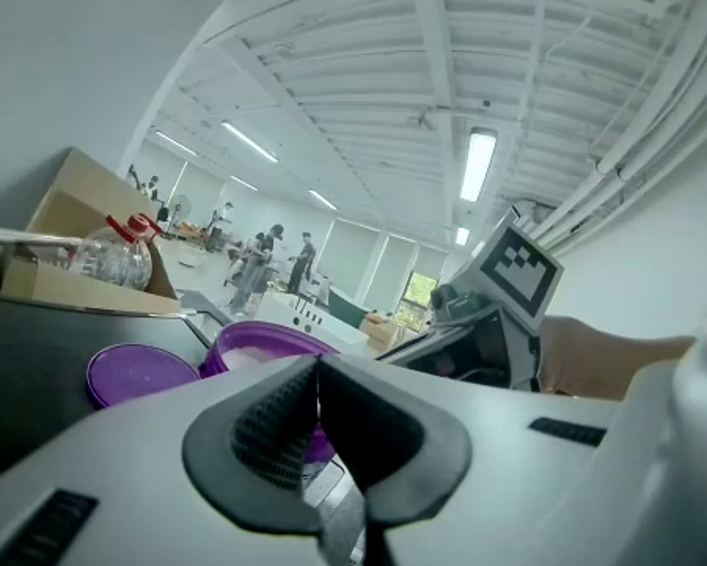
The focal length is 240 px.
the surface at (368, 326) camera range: 203.3 inches
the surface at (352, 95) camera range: 71.8 inches
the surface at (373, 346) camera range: 204.0 inches
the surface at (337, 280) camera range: 196.6 inches
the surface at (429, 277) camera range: 188.4 inches
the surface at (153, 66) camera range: 24.3 inches
